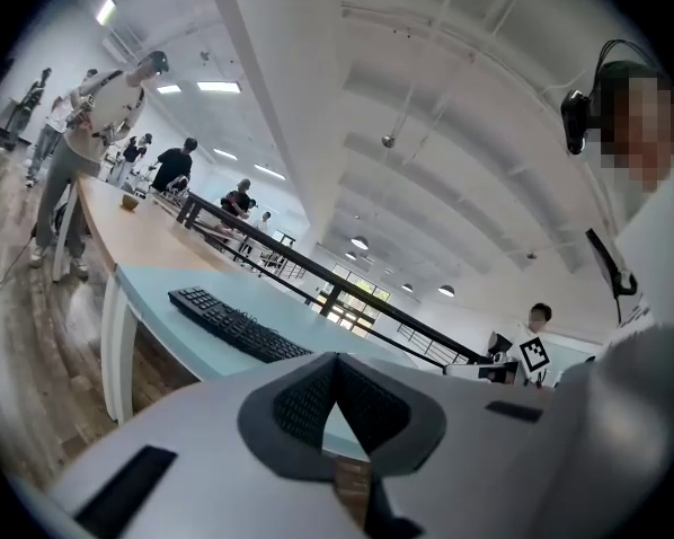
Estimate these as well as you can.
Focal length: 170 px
### How far away from the viewer does the point at (238, 282) sit? In feet, please.
~2.3 feet

### I'd like the distance from the camera to the point at (458, 264). In feet, please.
~15.3 feet

### Any keyboard in view? (Y/N)
Y

